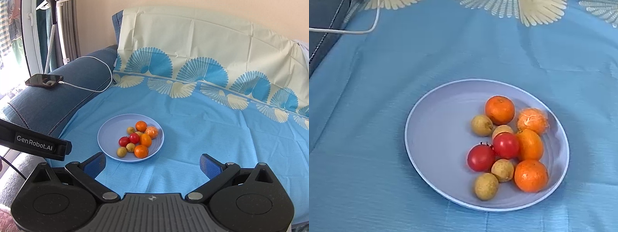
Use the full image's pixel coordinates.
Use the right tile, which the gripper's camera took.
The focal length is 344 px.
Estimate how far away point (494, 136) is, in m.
0.415
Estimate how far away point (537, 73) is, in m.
0.496
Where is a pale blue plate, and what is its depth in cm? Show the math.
Position in the image: (436, 142)
Endpoints: (403, 137), (570, 152)
Apparent size = sqrt((570 - 403)^2 + (152 - 137)^2) = 168 px
Physical size ≈ 20.0 cm
Depth = focal length * physical size / apparent size = 344 * 20.0 / 168 = 41.0 cm
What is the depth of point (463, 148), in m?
0.410
